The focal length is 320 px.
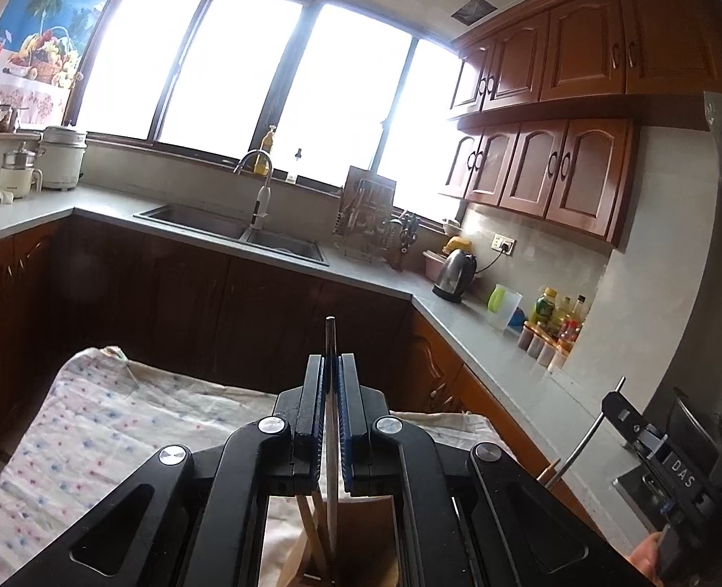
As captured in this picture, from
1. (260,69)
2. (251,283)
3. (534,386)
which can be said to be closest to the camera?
(534,386)

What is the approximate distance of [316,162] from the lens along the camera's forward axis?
67.63 inches

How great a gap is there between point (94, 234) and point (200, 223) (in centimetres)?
49.9

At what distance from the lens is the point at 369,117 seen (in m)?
1.715

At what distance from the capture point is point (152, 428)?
33.4cm

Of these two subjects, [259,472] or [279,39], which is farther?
[279,39]

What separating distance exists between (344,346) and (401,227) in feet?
2.224

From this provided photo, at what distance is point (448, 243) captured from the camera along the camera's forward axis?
170.3 centimetres

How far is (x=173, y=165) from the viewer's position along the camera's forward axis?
1.383 m

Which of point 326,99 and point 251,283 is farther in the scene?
point 326,99

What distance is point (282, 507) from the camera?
0.314 meters

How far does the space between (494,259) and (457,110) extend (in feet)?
2.748

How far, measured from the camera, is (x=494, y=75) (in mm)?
1187

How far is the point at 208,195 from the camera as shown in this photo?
4.848 feet

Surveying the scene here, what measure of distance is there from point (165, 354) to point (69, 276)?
1.795ft

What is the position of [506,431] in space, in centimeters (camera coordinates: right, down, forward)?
(34.9, 32.5, 65.8)

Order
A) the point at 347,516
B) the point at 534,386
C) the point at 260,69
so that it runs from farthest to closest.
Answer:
the point at 260,69 → the point at 534,386 → the point at 347,516

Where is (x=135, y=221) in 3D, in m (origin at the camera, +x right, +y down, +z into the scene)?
(-0.810, -0.258, 0.942)

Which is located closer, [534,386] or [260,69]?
[534,386]

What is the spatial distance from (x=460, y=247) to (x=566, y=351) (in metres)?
0.913

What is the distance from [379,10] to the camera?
4.675 ft

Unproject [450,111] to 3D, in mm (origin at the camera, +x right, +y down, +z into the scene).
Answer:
(534, -1019, 1581)

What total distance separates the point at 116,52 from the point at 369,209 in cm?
191.9
